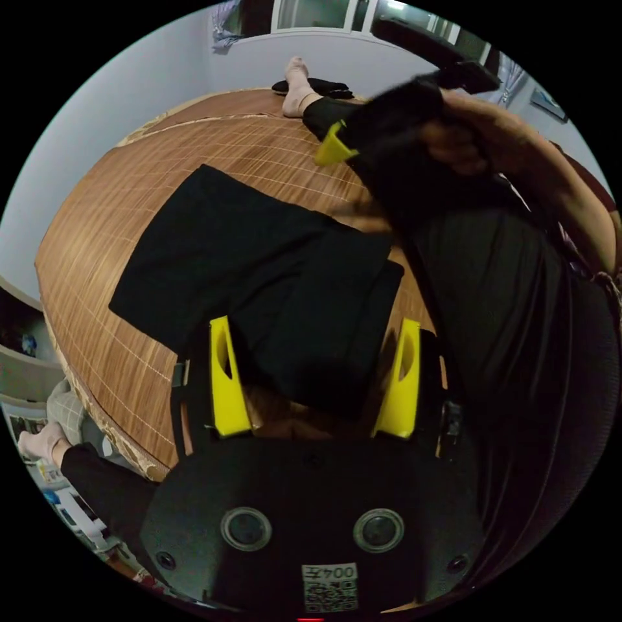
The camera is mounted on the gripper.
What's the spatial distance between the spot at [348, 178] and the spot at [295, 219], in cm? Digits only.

17

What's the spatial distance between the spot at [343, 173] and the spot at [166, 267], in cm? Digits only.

35

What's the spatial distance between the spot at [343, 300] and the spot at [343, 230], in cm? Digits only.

11

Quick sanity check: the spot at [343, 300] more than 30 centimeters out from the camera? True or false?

False.

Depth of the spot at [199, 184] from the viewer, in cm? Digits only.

23

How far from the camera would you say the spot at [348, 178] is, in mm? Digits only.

292

